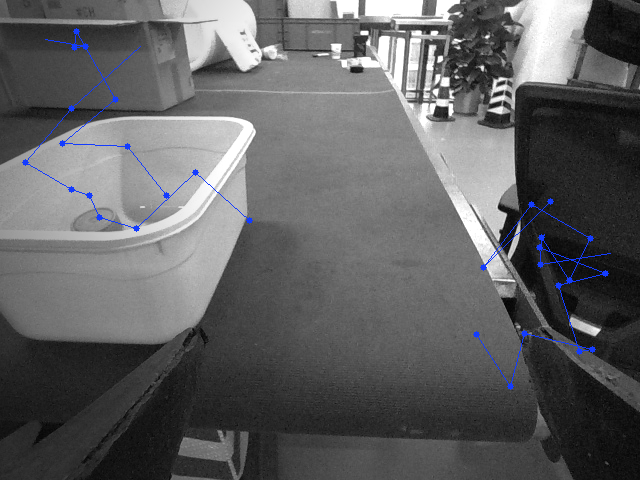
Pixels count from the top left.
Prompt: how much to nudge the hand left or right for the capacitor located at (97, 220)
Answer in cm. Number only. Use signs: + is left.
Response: 26.1

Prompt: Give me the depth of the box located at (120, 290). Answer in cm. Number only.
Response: 32.9

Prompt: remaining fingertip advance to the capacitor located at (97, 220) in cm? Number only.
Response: 30.6

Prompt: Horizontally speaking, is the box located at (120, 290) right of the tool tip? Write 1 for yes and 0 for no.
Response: 0

